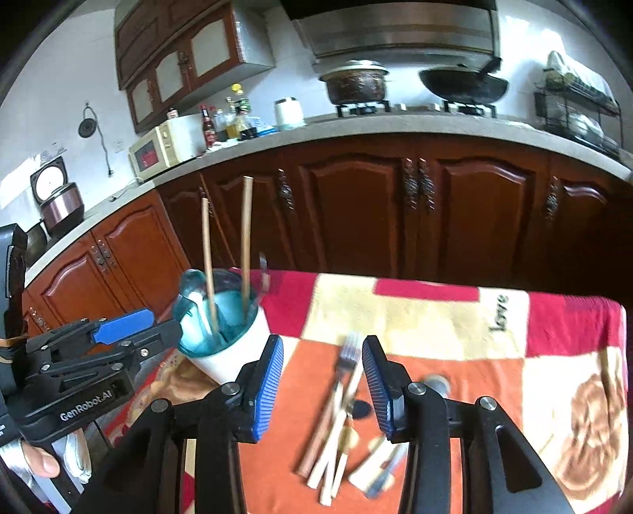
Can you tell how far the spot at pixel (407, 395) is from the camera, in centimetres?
7.5 centimetres

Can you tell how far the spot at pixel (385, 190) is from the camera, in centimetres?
65.1 centimetres

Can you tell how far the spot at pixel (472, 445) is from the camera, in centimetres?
5.5 centimetres

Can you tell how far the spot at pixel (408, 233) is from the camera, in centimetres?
70.3 centimetres

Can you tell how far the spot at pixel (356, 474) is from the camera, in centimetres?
19.8 centimetres

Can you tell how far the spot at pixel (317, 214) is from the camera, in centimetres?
78.7 centimetres

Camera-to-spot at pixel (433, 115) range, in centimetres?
45.5 centimetres

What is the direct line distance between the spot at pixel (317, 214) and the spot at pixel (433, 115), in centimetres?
48.1 centimetres

